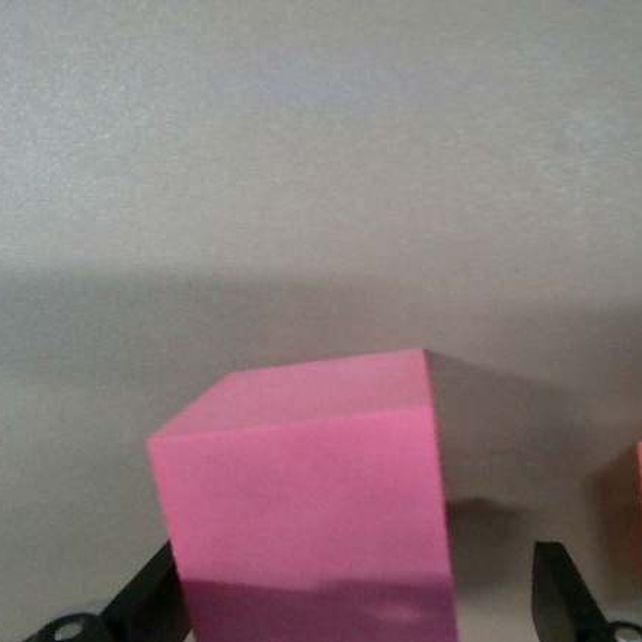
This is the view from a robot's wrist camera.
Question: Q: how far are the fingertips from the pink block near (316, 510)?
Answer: Distance is 5.9 cm.

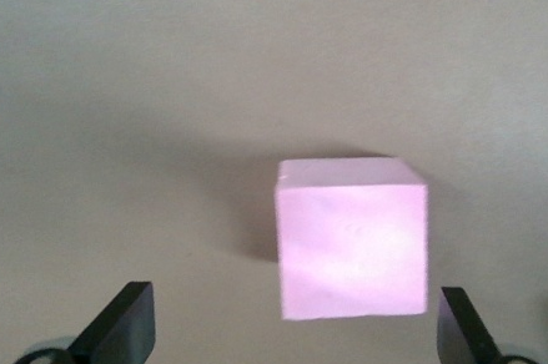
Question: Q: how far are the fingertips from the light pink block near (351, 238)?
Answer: Distance is 4.6 cm.

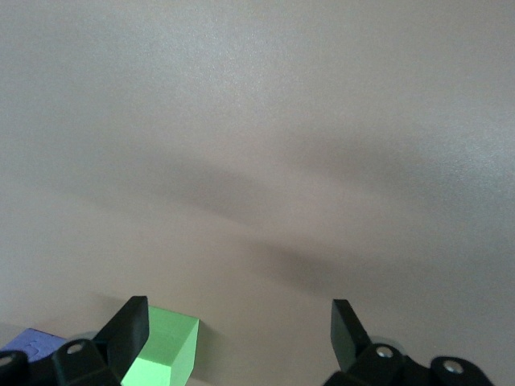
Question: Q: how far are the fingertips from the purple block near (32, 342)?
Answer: Distance is 29.0 cm.

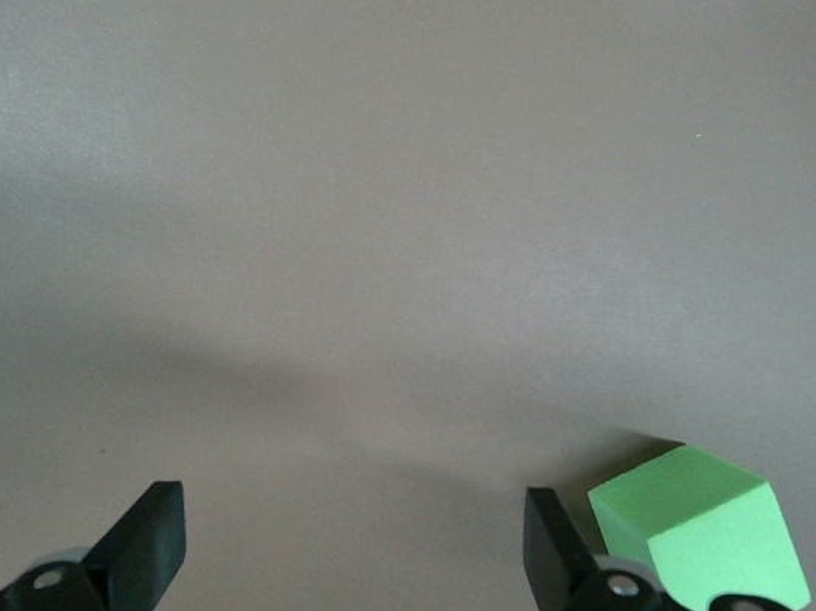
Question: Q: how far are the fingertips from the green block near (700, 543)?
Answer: Distance is 16.5 cm.

